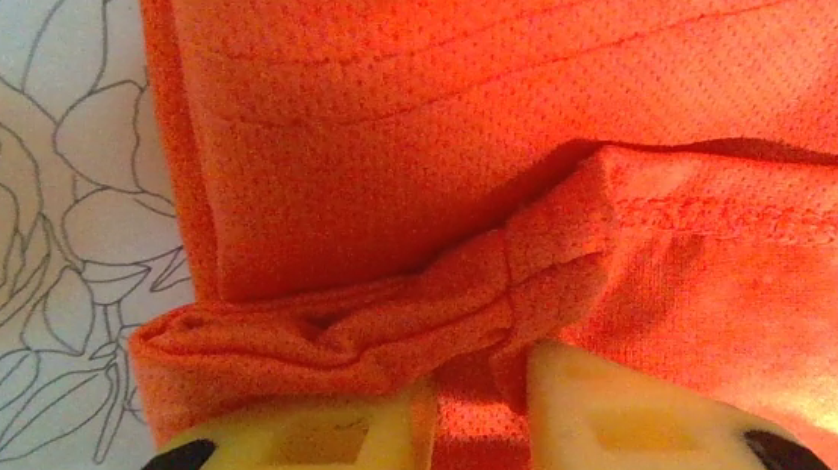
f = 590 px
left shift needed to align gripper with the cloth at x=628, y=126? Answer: no
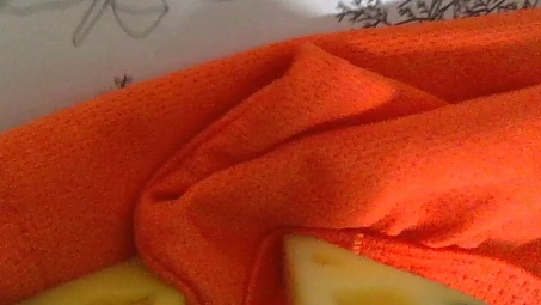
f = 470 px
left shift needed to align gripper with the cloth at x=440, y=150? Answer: no
